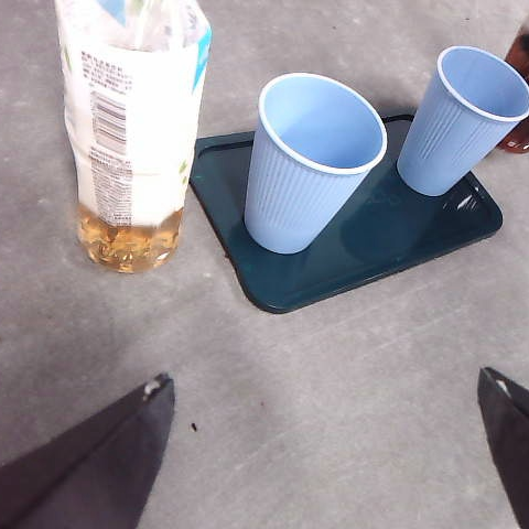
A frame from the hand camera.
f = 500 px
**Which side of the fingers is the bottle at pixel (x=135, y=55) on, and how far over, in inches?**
3.0 left

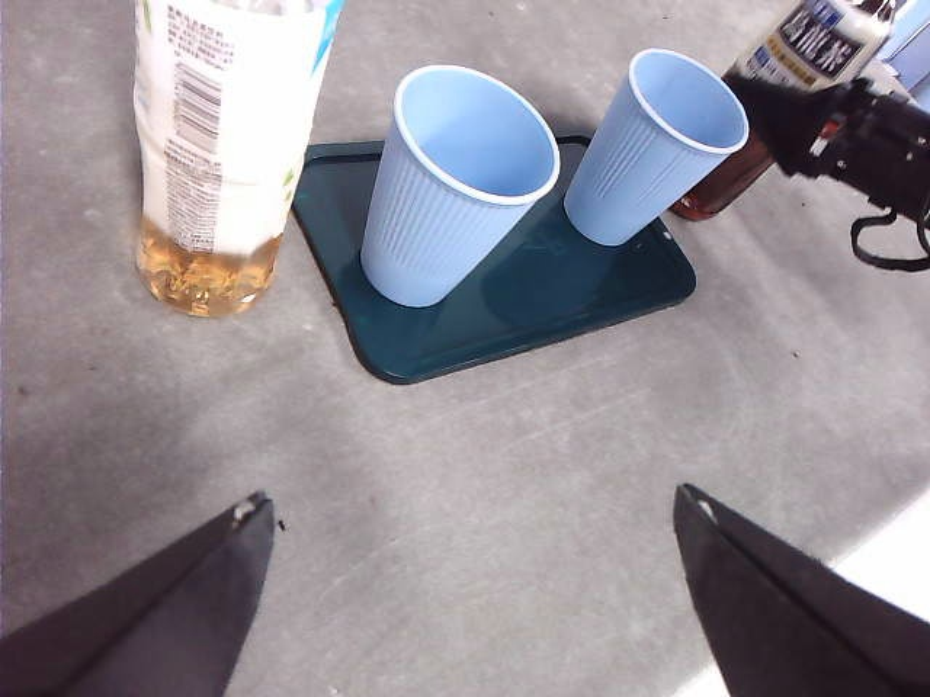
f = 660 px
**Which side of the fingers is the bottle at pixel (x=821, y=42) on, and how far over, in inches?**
8.1 right

